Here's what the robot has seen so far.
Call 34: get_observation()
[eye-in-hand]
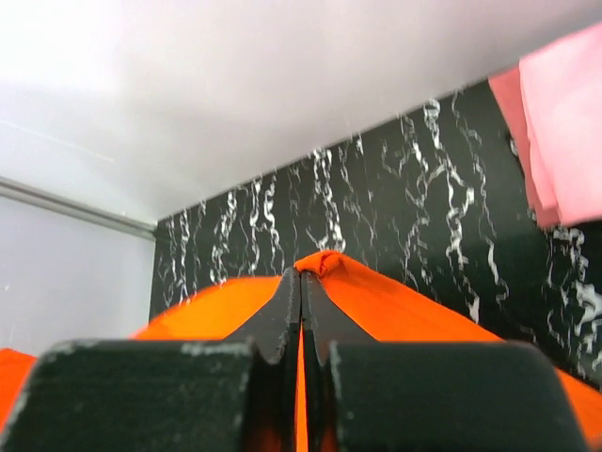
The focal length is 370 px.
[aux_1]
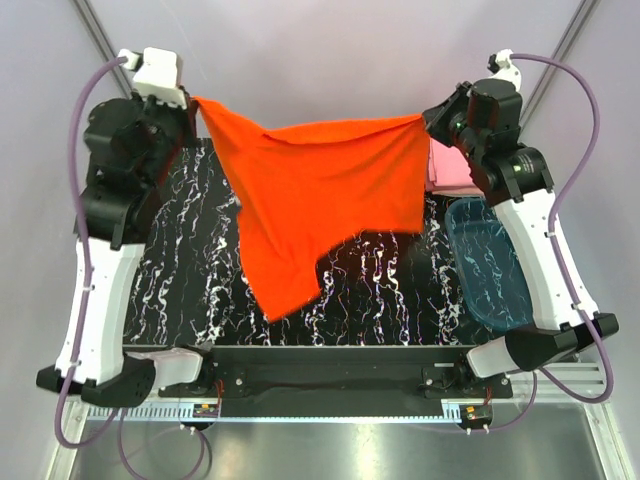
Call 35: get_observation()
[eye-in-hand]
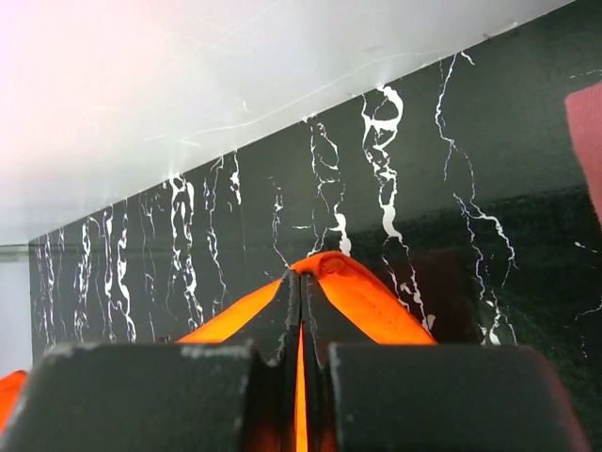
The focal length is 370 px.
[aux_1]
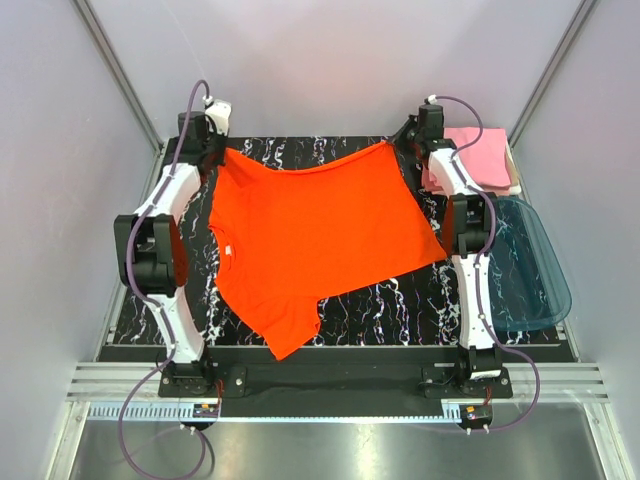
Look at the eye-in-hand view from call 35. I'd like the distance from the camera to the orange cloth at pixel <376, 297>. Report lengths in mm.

192 mm

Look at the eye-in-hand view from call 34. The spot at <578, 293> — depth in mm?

426 mm

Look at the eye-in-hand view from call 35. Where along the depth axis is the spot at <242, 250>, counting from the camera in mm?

292 mm

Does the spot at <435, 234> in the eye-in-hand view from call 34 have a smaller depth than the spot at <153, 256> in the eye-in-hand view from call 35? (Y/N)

N

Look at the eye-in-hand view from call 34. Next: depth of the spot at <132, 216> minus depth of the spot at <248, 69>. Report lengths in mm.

421 mm

